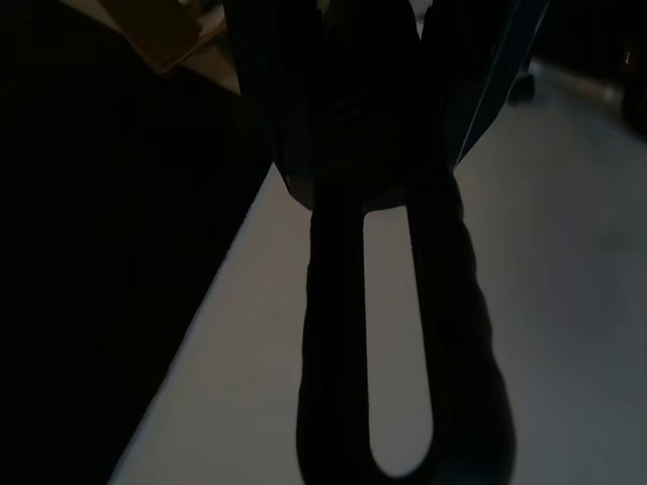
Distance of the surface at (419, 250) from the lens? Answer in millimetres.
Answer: 61
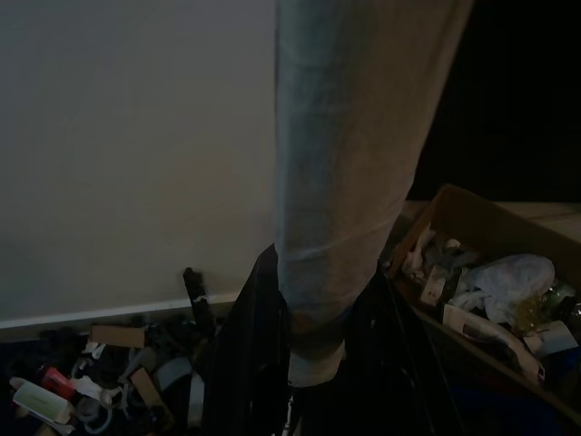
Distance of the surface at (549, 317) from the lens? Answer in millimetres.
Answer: 559
